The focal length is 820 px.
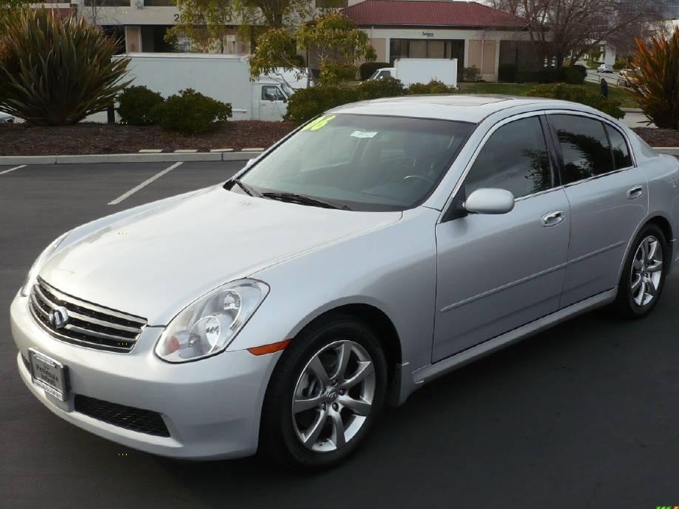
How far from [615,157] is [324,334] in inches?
117

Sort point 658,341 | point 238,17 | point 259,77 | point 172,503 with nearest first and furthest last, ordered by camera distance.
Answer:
point 172,503, point 658,341, point 259,77, point 238,17

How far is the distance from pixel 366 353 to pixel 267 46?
1815 cm

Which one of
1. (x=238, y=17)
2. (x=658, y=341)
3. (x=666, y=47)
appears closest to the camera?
(x=658, y=341)

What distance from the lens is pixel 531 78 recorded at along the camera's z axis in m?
53.0

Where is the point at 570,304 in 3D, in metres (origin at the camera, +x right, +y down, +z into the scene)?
(1.43, 0.31, 5.05)

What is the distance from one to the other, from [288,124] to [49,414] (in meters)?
14.0

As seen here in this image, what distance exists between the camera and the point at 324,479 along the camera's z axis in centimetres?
369

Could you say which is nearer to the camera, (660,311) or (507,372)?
(507,372)

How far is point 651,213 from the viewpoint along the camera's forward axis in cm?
561

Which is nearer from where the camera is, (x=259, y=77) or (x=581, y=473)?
(x=581, y=473)

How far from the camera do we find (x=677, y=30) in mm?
16069

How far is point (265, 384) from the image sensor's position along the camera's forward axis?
334cm

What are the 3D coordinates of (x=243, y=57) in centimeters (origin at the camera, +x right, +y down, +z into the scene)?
(-267, -549, 2291)

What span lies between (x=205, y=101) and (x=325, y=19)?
7.28 metres

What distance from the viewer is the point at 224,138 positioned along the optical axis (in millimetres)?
16427

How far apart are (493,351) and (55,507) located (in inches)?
93.3

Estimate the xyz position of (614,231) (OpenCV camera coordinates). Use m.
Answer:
(1.78, -0.15, 5.27)

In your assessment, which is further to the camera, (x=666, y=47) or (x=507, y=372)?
(x=666, y=47)

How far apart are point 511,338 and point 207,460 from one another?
1.98 m

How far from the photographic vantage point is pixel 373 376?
12.6ft

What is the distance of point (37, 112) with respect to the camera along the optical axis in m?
16.6

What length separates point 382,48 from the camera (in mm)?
56716
